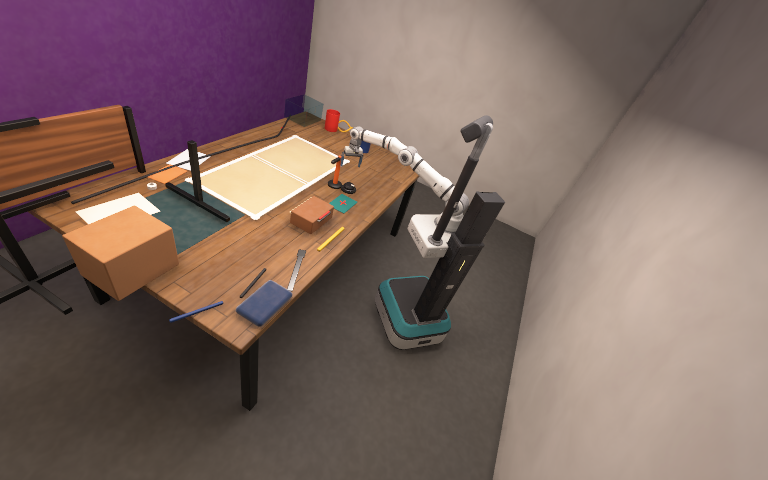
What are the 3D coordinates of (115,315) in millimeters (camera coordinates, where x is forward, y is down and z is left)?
(2029, 462, 1644)

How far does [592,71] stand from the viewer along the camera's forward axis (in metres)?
2.974

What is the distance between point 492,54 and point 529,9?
442 mm

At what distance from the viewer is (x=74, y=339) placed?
1.871 metres

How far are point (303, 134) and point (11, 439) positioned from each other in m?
2.426

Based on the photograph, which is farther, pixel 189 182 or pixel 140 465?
pixel 189 182

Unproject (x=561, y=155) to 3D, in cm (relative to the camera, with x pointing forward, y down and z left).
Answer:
(341.8, -87.1, -183.0)

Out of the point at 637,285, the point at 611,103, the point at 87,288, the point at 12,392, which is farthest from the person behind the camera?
the point at 611,103

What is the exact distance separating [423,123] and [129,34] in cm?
272.9

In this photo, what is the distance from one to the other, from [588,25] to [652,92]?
0.799 metres

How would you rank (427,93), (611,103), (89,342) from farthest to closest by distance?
(427,93)
(611,103)
(89,342)

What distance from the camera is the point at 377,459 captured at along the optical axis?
1.805 metres

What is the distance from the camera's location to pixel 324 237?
1.896 metres

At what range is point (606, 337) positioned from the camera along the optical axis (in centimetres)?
151.1

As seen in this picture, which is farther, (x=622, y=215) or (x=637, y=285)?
(x=622, y=215)

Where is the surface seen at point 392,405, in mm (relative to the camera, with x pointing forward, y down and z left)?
(2045, 1021, -52)

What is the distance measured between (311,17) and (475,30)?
71.73 inches

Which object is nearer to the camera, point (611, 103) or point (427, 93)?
point (611, 103)

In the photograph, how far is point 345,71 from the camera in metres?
3.976

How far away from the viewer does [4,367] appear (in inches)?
66.58

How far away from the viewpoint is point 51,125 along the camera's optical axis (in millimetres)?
1446

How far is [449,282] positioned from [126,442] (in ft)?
5.973

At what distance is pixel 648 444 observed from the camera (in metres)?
1.011
